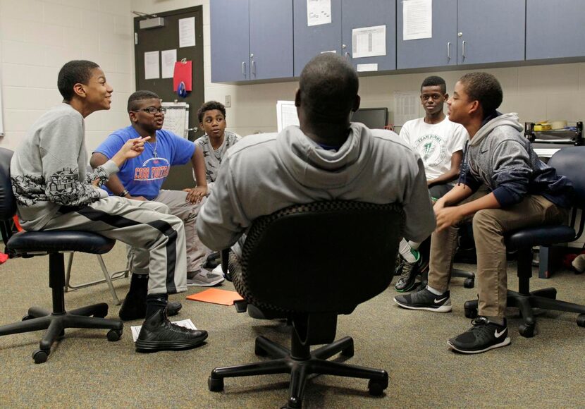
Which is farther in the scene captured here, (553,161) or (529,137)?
(529,137)

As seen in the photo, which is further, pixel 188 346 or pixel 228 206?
pixel 188 346

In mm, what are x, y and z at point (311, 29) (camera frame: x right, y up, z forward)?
(147, 1378, 4238)

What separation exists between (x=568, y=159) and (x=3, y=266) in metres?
3.45

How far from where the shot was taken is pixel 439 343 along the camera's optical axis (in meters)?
2.18

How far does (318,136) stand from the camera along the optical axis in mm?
1383

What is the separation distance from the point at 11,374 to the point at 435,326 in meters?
1.70

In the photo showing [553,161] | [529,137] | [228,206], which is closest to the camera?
[228,206]

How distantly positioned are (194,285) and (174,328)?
0.96 meters

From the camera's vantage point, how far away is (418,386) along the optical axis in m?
1.80

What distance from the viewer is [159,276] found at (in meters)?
2.16

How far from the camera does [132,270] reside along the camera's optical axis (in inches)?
99.3

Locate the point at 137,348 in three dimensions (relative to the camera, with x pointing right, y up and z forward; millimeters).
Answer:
(-609, -565, 2121)

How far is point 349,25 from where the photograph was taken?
4.08 metres

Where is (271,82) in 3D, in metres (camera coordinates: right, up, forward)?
(-0.19, 1.10, 4.82)

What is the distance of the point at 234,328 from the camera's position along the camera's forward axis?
238 cm

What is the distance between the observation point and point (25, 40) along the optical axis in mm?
4695

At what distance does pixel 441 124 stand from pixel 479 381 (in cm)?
186

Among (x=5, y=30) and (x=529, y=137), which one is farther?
(x=5, y=30)

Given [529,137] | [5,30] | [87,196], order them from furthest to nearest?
[5,30]
[529,137]
[87,196]

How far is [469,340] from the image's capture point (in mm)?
2078

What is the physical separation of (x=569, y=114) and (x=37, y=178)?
3.32m

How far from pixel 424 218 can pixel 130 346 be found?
4.40 ft
